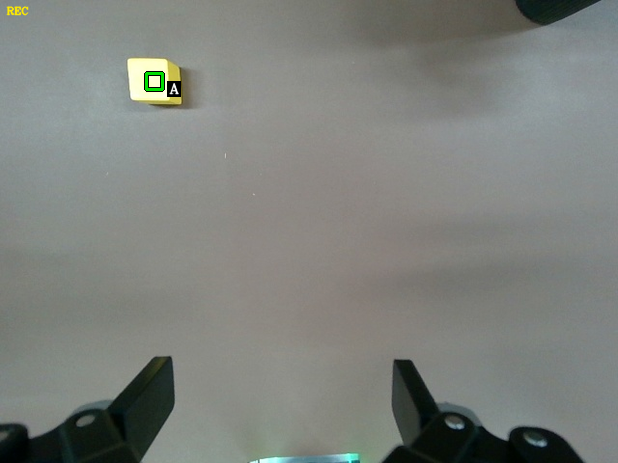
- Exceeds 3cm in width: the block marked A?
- Yep.
